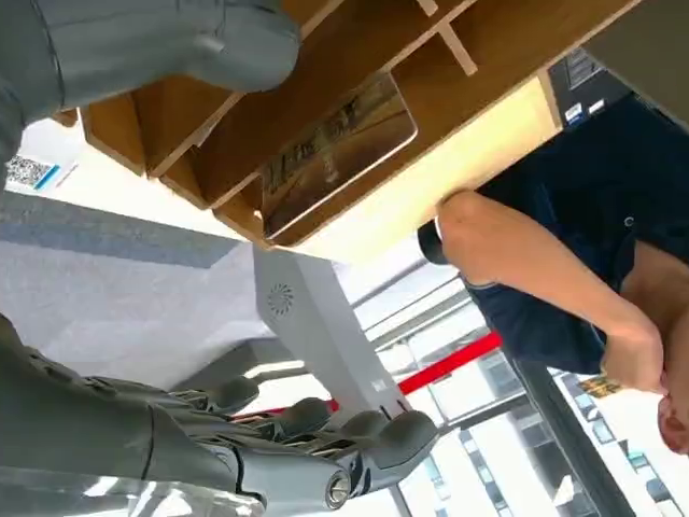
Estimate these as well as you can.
> Along the viewing direction, how far away is the card at pixel 337,151? (Unit: cm) Round it.
It's roughly 15cm from the lens.
> Depth reading at pixel 278,319? (Unit: cm) Round it.
I'd say 137cm.
> Of the two, pixel 269,380 and pixel 26,311, which one is farther back?
That's pixel 269,380.
> Tell me the distance between pixel 463,192 and the card at pixel 337,151. (Unit: cm) Round it.
My estimate is 47cm.
